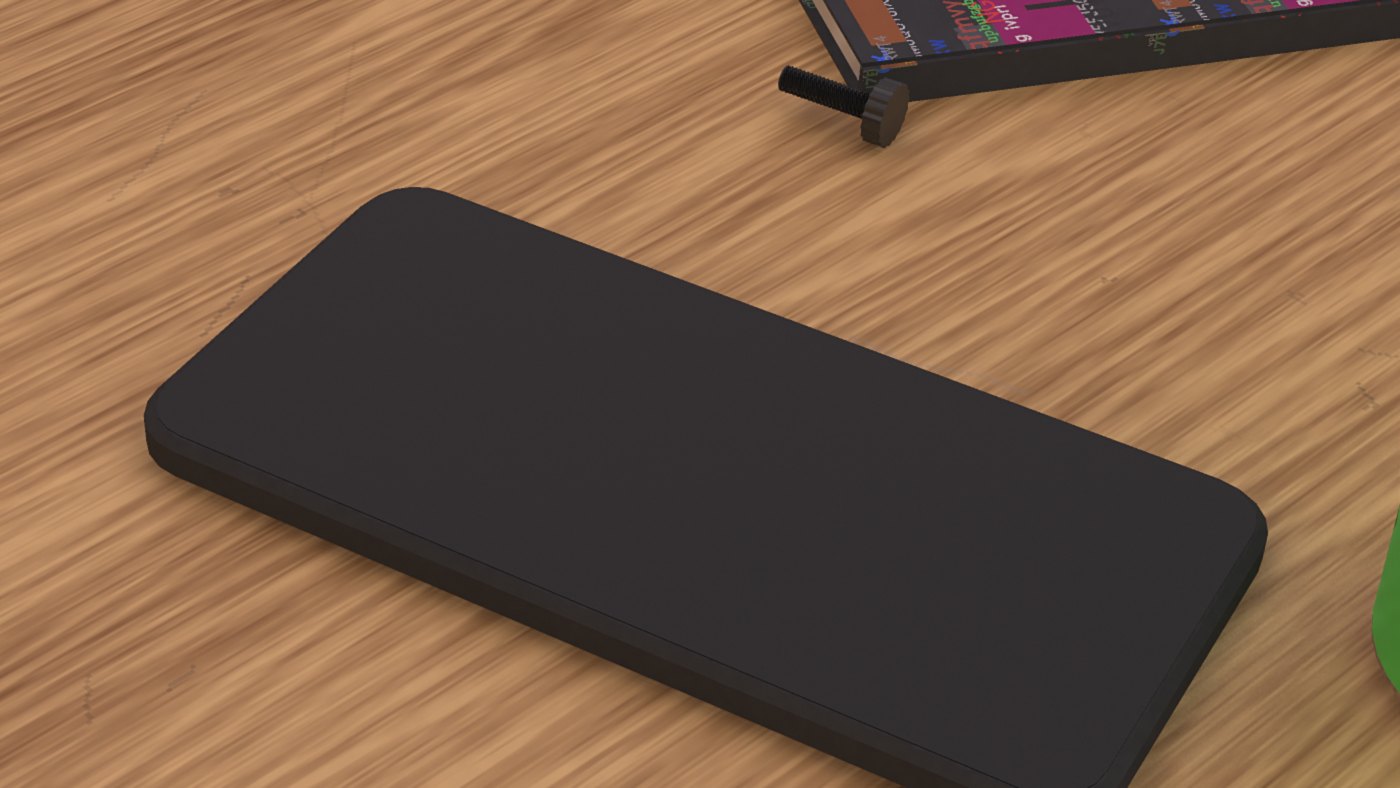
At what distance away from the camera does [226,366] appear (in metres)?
0.467

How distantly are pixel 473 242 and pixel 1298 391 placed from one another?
137 millimetres

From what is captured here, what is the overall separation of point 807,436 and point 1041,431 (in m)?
0.036

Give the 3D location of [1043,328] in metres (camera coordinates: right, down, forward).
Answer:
(0.057, -0.011, 0.496)

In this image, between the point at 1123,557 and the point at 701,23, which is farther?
the point at 701,23

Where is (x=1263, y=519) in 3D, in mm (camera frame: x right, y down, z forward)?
(85, 19, 452)

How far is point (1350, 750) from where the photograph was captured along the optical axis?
1.395ft

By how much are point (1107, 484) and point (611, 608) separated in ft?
0.263

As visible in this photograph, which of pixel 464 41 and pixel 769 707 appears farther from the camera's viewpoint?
pixel 464 41

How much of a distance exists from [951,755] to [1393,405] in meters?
0.118

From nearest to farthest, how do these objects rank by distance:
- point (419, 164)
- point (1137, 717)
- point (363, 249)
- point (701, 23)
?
1. point (1137, 717)
2. point (363, 249)
3. point (419, 164)
4. point (701, 23)

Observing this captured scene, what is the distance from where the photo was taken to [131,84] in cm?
54.0

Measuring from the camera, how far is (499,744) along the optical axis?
1.375ft

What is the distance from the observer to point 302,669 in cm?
42.9

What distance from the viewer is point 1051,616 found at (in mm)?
432

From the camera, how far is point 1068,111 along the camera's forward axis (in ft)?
1.791

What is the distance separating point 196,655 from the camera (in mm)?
430

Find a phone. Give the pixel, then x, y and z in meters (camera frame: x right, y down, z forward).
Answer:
(719, 497), at (0.003, 0.015, 0.448)
